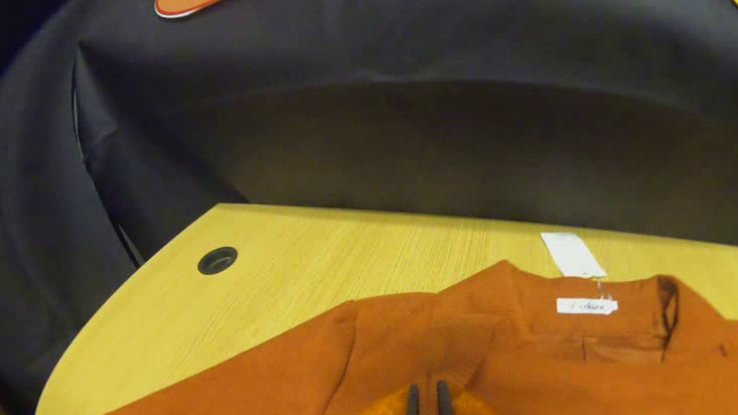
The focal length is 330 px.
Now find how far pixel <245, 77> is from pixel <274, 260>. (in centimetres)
23

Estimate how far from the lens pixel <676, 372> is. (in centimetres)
13

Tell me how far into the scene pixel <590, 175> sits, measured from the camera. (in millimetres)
272

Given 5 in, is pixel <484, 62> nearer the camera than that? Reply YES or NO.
NO

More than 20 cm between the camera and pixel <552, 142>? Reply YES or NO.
YES

